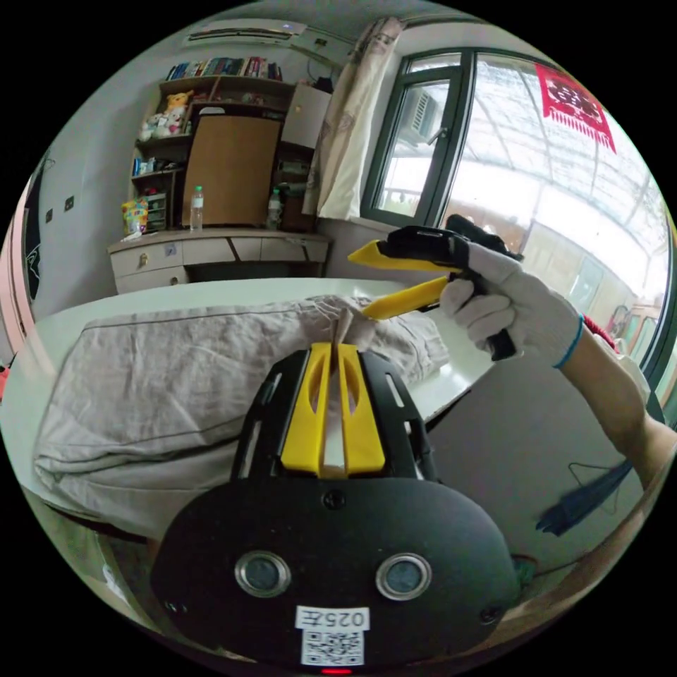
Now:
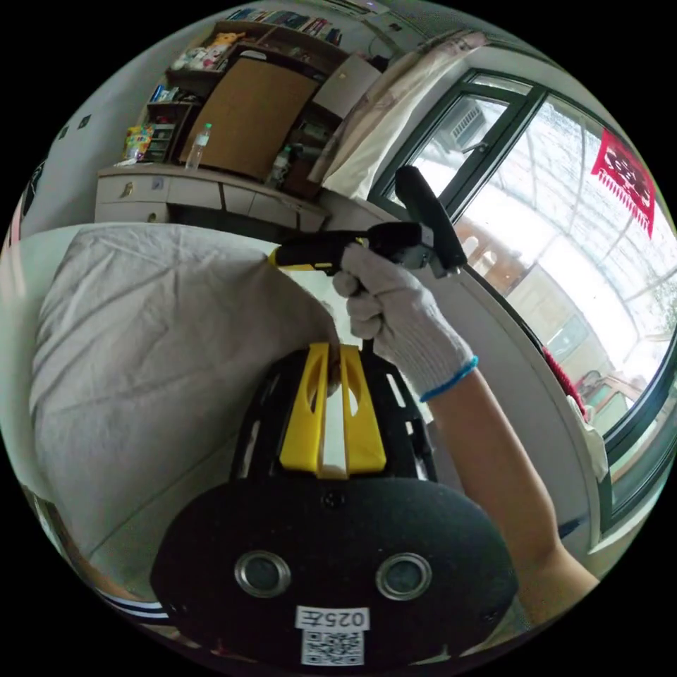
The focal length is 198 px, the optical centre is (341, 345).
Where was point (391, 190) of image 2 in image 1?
[378, 199]
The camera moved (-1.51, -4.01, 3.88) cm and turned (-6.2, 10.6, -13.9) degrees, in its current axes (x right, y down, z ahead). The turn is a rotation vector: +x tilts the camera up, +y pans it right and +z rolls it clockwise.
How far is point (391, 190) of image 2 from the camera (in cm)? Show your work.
In image 1: (378, 199)
Lens distortion: too large to triangulate
Depth ≈ 112.7 cm
